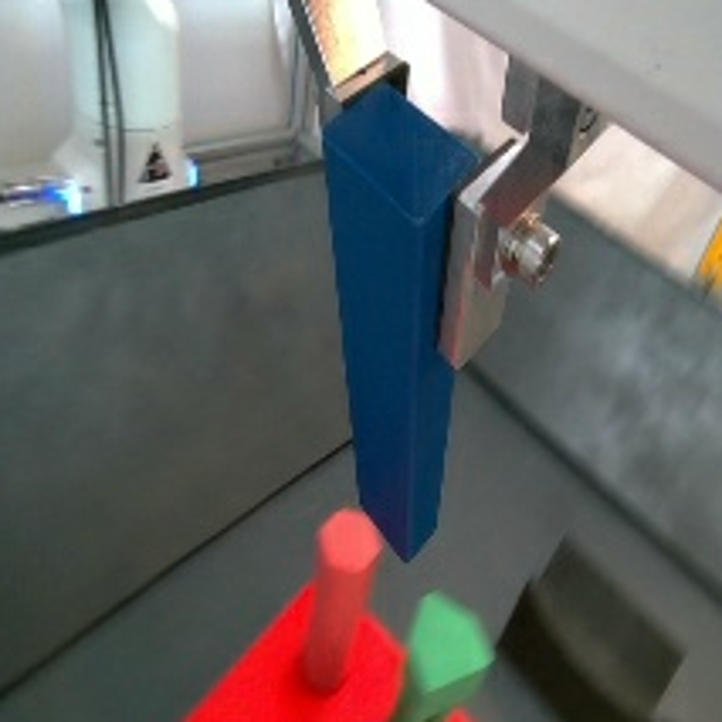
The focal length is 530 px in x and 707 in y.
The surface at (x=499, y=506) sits 54.5 centimetres from the camera.
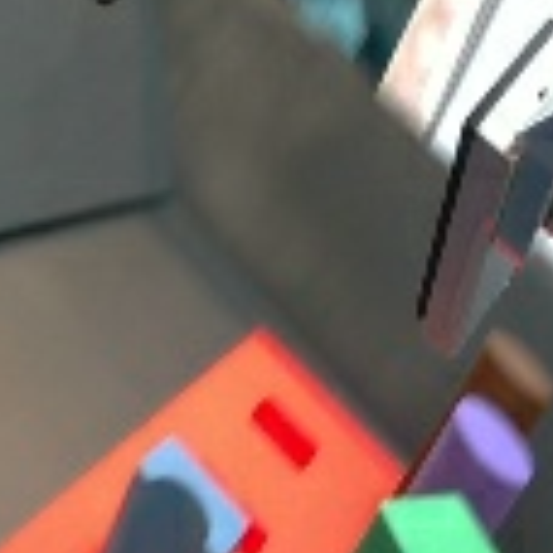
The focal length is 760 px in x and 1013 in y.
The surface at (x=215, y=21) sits 60.3 centimetres from the camera.
